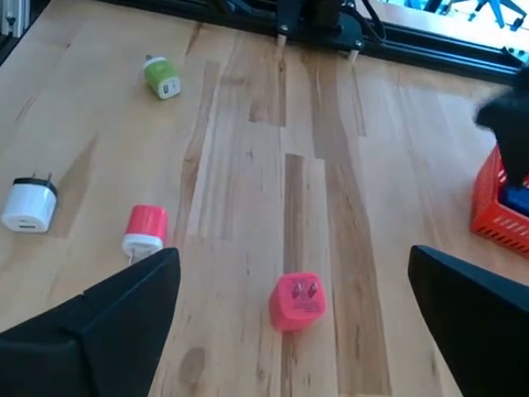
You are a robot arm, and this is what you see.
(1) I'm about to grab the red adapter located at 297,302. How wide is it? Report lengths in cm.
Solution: 4.2
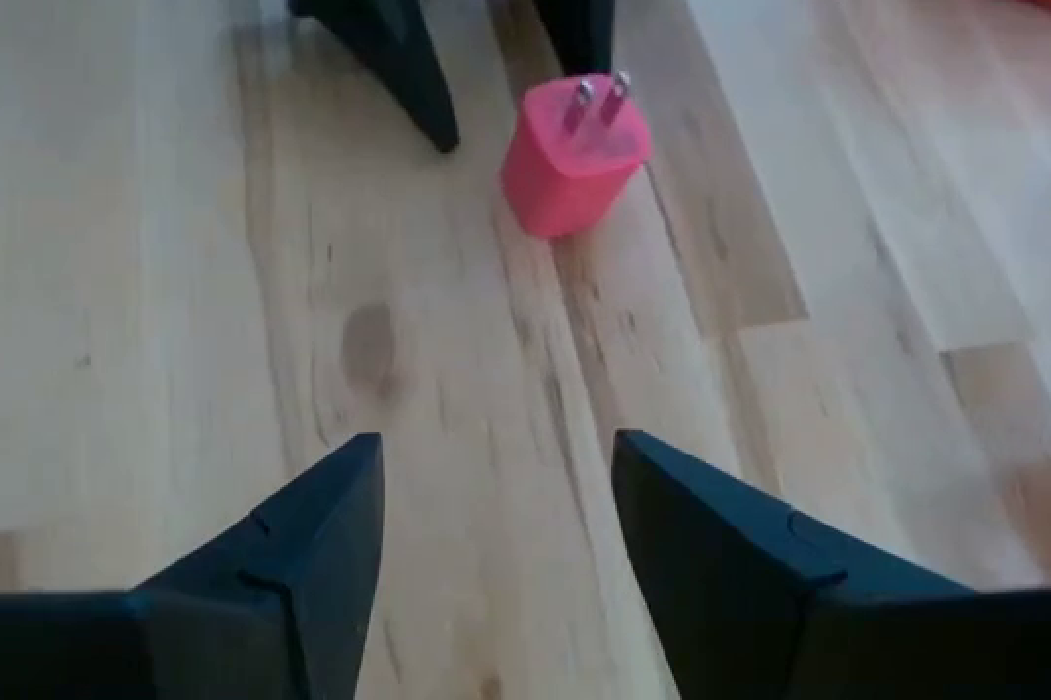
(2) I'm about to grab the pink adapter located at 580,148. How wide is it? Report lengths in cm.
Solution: 4.9
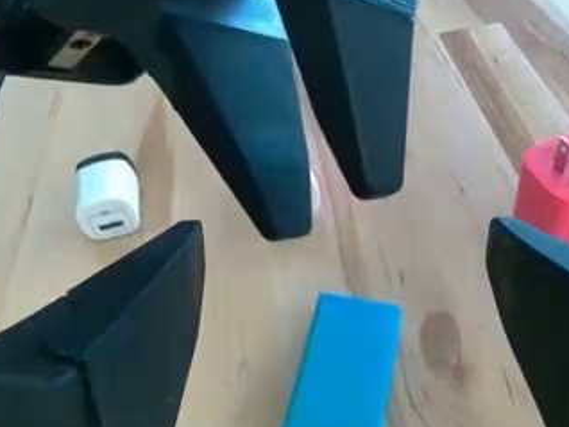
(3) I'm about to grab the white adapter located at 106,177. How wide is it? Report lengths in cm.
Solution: 2.9
